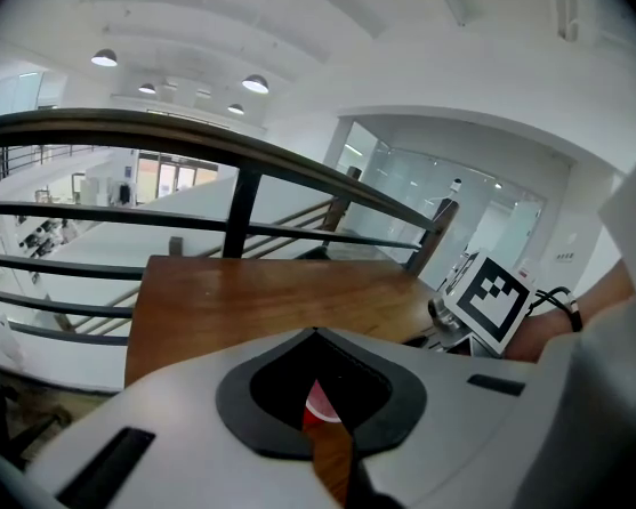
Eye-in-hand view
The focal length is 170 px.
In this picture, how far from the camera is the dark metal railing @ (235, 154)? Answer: Estimated at 13 in.
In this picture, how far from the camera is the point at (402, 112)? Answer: Estimated at 65 in.
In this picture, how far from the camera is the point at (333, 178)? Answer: Estimated at 21 in.
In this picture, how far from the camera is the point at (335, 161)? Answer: Estimated at 125 in.
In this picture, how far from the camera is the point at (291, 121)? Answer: Estimated at 153 in.
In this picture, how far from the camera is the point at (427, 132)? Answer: Estimated at 109 in.
